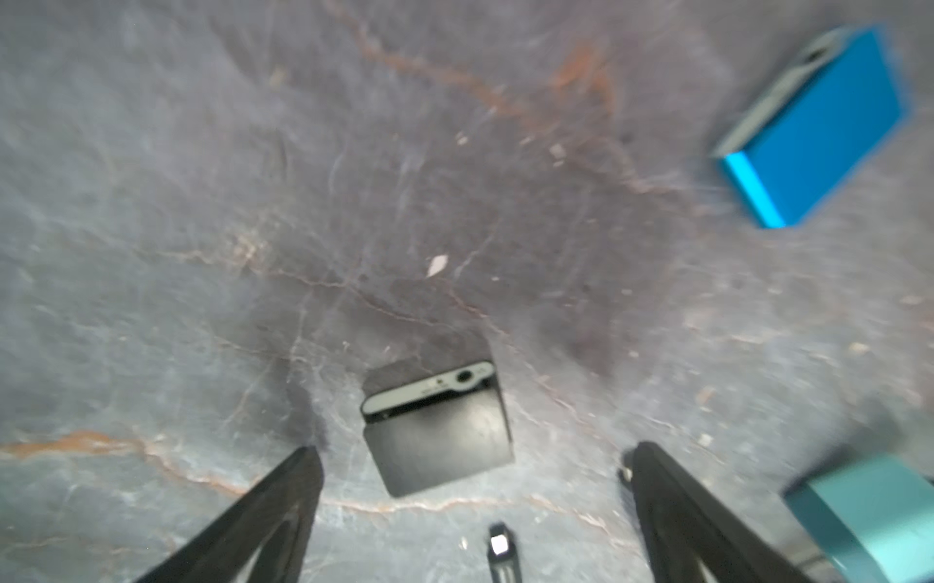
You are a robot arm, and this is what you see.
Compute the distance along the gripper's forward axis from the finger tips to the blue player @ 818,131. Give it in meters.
0.028 m

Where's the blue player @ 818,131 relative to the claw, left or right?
Right

